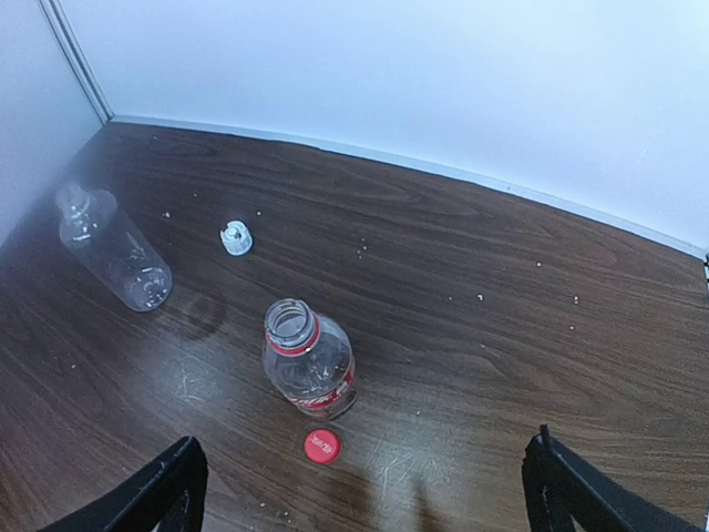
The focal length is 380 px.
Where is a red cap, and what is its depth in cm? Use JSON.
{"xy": [321, 442], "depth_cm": 29.3}
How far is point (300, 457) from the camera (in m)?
0.299
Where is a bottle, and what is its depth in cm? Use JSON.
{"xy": [96, 232], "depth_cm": 27.8}
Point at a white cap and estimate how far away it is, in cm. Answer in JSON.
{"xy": [237, 241], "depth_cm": 40.9}
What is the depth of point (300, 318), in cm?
20.5
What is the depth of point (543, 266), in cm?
39.3
